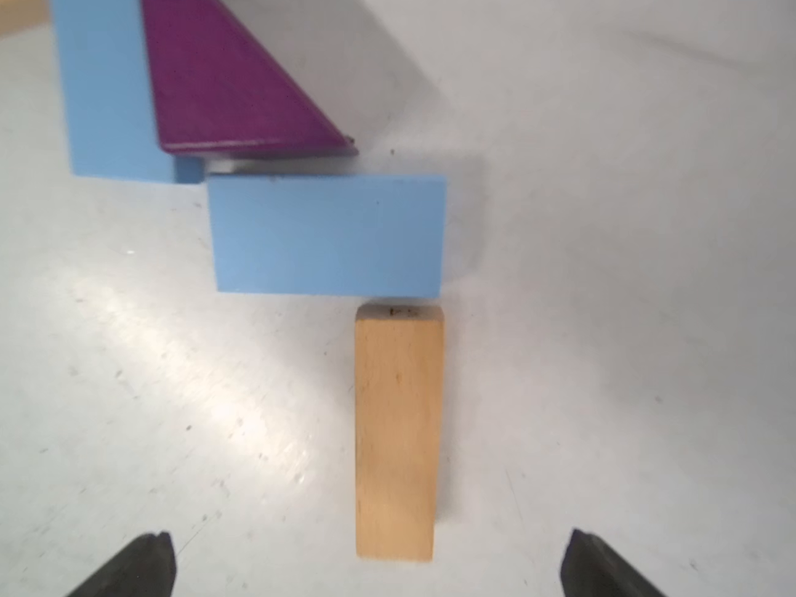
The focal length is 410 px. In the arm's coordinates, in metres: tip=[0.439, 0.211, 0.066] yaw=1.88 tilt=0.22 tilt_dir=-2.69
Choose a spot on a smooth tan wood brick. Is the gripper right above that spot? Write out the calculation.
Smooth tan wood brick: at (397, 432)
Going straight down, the gripper lands at: (378, 485)
Error right in the picture ≈ 0.005 m
Error up in the picture ≈ 0.017 m
Picture right, in the arm's axes = (cos(yaw), sin(yaw)) = (cos(1.88), sin(1.88)) = (-0.304, 0.953)
Picture up, in the arm's axes = (-sin(yaw), cos(yaw)) = (-0.953, -0.304)
Move = error right × picture right + error up × picture up = 0.005 × (-0.304, 0.953) + 0.017 × (-0.953, -0.304) = (-0.018, 0.000) m
Target = tip + move = (0.439, 0.211) + (-0.018, 0.000) = (0.421, 0.211) m
Length of the move = √((-0.018)² + 0.000²) = 0.018 m
Lined up (within 0.02 m)? 0.018 < 0.02, so yes
